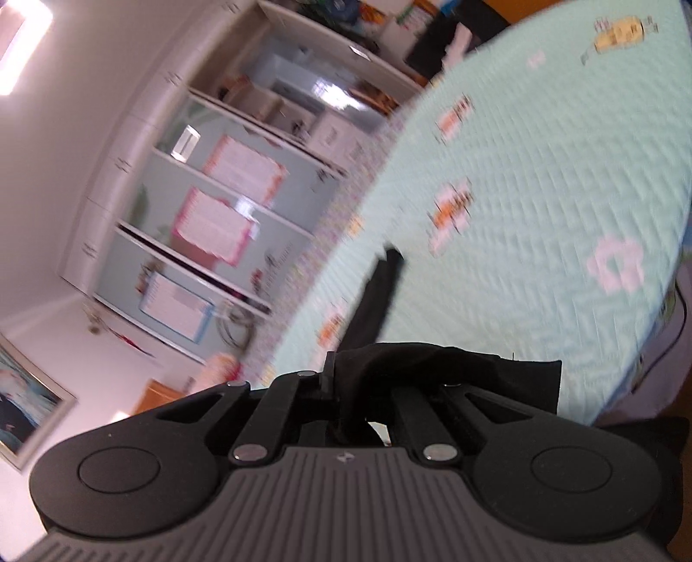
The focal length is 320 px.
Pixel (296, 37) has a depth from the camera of 97.7 in.
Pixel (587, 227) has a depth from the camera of 8.8 in.
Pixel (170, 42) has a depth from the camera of 76.7 in.
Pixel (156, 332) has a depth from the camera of 100.8 in.
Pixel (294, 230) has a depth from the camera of 102.3 in.
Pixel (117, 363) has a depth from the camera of 75.9 in.
